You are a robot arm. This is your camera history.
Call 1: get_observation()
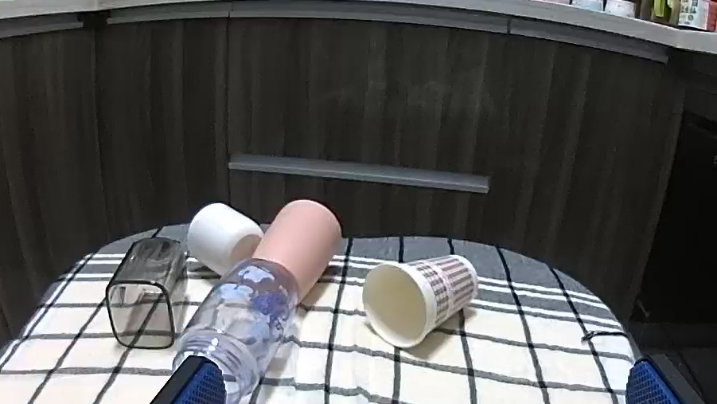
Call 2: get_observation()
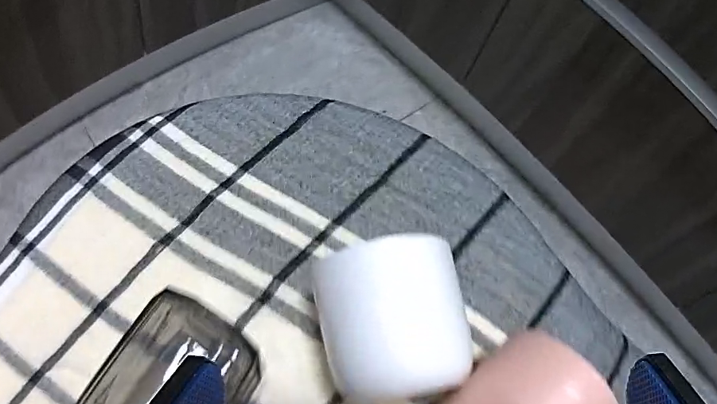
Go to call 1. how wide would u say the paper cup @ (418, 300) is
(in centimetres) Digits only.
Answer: 6.7
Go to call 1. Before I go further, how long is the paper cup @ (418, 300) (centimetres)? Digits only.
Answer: 10.1
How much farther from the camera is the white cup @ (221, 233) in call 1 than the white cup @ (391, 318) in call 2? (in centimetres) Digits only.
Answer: 25.8
